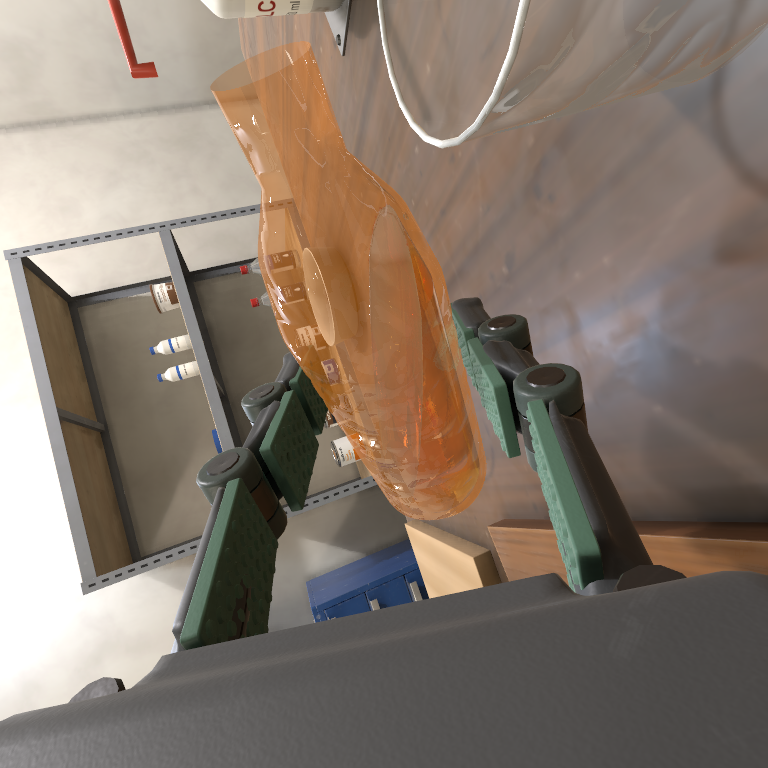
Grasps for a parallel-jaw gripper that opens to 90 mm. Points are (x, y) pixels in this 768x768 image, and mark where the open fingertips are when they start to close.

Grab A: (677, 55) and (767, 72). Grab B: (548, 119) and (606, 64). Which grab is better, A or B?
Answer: A

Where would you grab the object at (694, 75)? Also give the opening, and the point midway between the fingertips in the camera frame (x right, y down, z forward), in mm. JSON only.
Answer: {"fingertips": [[704, 19], [737, 108]], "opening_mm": 26, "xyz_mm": [91, -87, 121]}

